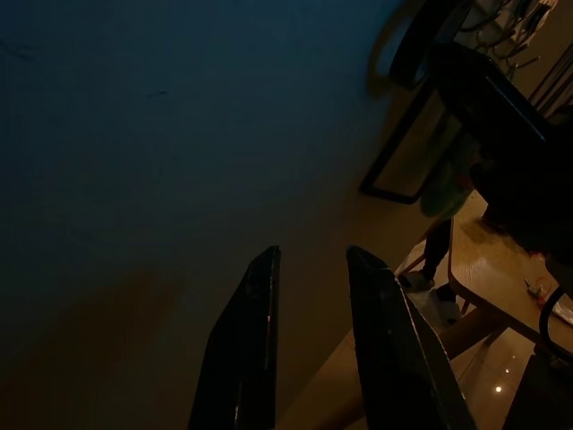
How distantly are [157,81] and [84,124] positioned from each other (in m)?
0.023

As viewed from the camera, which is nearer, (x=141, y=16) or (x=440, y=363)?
(x=440, y=363)

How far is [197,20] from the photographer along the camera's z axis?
9.7cm

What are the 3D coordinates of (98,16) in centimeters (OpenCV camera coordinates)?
(-4.4, -4.7, 8.3)

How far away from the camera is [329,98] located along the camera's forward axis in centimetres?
15.8

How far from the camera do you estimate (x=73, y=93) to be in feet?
0.296

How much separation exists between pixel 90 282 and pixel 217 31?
100 millimetres

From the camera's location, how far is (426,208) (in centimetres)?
31.2

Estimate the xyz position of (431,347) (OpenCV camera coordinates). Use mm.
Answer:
(29, 26, 70)

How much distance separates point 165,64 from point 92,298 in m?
0.095

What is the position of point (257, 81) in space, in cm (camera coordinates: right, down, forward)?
(-1.0, -4.7, 12.5)

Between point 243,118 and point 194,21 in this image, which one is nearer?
point 194,21

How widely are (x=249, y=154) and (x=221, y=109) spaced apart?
0.028 metres

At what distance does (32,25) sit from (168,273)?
0.107 meters

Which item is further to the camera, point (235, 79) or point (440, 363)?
point (235, 79)

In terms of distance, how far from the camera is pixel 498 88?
0.538 feet

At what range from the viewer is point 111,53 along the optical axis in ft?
0.294

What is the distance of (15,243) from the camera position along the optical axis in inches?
4.16

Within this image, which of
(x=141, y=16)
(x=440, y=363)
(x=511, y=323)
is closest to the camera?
(x=440, y=363)

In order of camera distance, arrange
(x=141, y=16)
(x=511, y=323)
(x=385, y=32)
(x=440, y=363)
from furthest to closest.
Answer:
(x=511, y=323) > (x=385, y=32) > (x=141, y=16) > (x=440, y=363)

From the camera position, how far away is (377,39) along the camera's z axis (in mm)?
154

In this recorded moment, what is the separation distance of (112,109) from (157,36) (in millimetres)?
23

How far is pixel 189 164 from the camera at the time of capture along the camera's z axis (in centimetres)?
13.0
